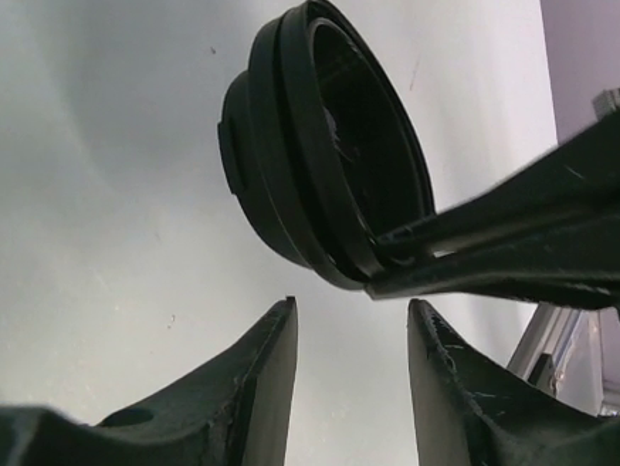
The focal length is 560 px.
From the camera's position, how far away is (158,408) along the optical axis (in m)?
0.079

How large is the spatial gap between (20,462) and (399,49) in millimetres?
335

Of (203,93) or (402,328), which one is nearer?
(203,93)

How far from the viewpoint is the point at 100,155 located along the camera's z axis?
202 millimetres

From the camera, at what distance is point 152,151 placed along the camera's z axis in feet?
0.716

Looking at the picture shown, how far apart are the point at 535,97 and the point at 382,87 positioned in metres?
0.384

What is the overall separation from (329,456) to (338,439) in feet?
0.035

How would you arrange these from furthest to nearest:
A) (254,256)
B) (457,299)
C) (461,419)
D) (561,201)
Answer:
(457,299) > (254,256) > (561,201) > (461,419)

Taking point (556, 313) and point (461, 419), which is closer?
point (461, 419)

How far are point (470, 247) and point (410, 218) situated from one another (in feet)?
0.172

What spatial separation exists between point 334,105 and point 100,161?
0.279 feet

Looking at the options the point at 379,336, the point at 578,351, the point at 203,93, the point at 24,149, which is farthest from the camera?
the point at 578,351

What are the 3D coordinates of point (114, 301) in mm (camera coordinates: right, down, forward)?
(-72, 25, 210)

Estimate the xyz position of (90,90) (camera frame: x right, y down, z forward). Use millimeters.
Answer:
(-75, -49, 198)

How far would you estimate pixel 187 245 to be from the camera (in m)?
0.232

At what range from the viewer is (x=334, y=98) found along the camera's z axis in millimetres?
198

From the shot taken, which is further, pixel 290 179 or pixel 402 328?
pixel 402 328

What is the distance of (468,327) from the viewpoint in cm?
44.3

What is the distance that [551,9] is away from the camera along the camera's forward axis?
0.581 meters

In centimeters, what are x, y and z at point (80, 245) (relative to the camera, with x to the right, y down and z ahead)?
(-7.9, 0.4, 19.9)

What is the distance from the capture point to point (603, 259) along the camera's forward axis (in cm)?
12.2

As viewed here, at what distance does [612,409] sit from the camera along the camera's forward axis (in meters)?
0.805

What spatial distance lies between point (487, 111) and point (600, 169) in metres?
0.338
